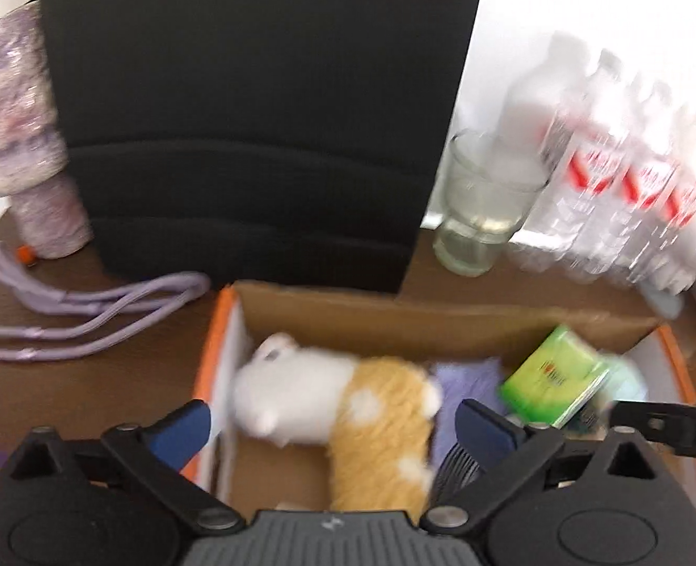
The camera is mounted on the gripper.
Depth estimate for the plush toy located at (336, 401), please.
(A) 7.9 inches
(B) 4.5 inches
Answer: A
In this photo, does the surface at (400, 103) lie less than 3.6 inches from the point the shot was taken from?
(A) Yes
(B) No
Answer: B
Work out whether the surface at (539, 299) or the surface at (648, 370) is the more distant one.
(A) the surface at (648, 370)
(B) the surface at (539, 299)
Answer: B
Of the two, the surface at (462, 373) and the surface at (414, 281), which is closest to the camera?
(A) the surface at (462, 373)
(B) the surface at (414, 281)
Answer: A
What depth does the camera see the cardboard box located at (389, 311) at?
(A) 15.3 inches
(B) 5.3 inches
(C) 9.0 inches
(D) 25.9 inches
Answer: C
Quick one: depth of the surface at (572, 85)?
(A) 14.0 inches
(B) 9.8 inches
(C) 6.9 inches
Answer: B
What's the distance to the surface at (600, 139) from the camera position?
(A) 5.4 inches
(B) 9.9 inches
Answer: B
